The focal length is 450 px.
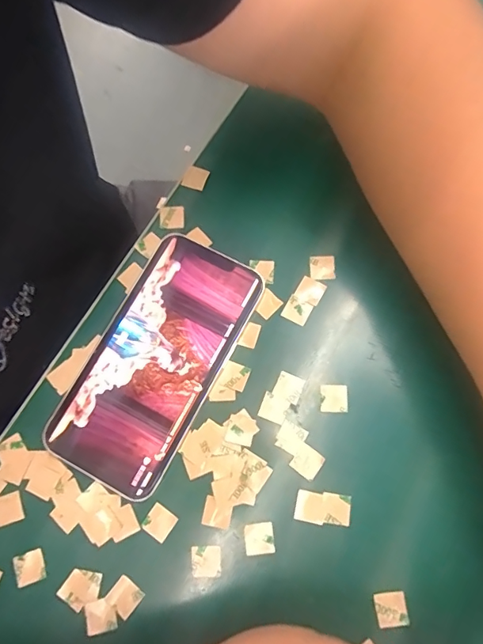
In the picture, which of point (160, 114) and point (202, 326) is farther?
point (160, 114)

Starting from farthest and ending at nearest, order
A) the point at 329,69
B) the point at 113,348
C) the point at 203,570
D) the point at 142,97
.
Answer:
the point at 142,97
the point at 113,348
the point at 203,570
the point at 329,69

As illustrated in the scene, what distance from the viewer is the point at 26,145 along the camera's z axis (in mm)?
215

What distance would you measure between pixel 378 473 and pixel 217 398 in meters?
0.10

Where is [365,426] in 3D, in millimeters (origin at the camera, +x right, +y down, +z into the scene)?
(69, 58, 252)

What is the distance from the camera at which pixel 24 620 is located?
23.7cm

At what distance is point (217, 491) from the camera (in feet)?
0.81

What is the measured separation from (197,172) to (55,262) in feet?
0.36

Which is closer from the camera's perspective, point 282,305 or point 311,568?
point 311,568

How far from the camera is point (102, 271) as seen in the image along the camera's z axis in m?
0.32

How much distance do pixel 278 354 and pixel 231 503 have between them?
8.6cm

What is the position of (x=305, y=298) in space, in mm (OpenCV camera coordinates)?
(39, -14, 275)

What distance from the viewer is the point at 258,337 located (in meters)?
0.27

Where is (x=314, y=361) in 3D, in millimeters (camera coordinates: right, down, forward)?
(43, 23, 265)

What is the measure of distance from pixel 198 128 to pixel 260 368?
0.32 m

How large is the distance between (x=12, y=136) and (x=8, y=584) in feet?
0.74

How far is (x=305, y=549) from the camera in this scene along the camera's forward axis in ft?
0.79

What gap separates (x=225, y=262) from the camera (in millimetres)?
273

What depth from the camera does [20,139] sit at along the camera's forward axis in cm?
20.9

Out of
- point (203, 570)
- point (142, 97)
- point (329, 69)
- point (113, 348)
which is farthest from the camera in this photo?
point (142, 97)

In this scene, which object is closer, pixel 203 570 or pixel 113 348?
pixel 203 570

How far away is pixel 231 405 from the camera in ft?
0.85

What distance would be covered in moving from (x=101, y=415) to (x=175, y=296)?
8.0cm
